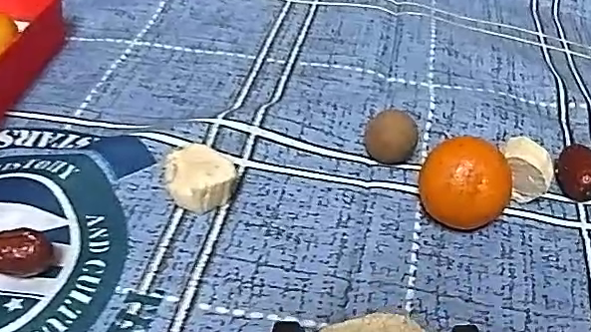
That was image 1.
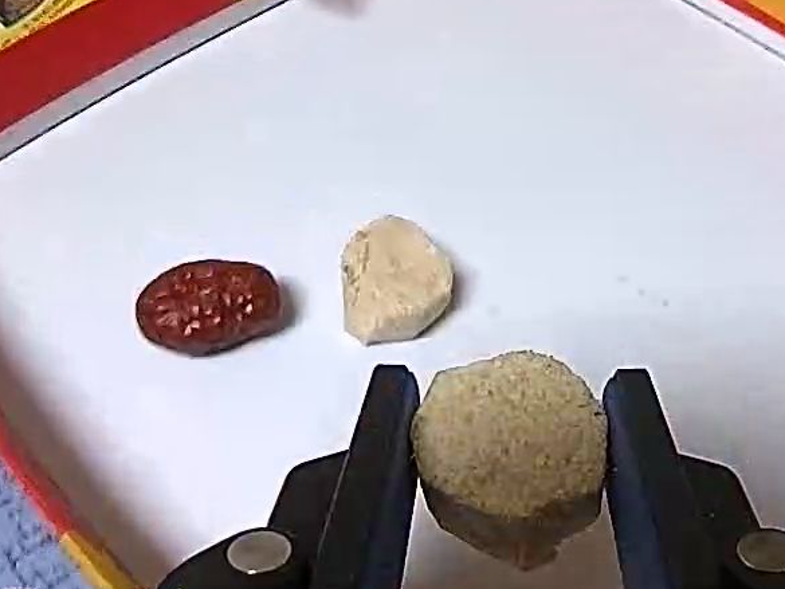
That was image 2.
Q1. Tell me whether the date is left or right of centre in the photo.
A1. Left

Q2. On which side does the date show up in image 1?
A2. Right

